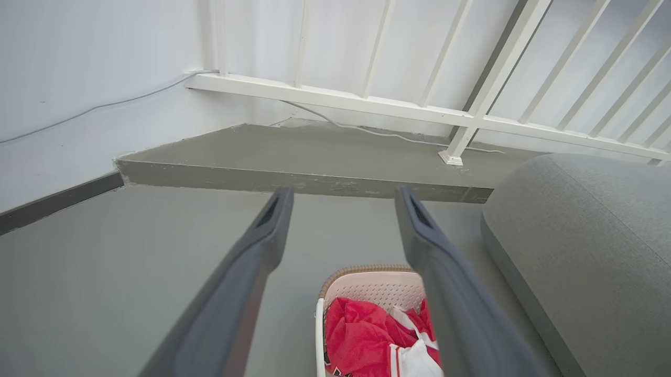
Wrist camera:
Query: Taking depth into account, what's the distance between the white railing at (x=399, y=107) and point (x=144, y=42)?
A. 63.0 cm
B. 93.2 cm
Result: A. 63.0 cm
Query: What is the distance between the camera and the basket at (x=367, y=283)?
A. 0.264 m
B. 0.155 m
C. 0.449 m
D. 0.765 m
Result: C. 0.449 m
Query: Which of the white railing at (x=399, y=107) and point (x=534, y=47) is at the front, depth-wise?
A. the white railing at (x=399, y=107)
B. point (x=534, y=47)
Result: A. the white railing at (x=399, y=107)
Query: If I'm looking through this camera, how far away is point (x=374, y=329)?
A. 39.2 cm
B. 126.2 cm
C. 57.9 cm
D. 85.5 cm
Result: A. 39.2 cm
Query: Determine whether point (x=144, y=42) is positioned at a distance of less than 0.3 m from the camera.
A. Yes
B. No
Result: B. No
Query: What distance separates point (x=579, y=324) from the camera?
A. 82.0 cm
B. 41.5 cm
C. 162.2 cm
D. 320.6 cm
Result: B. 41.5 cm
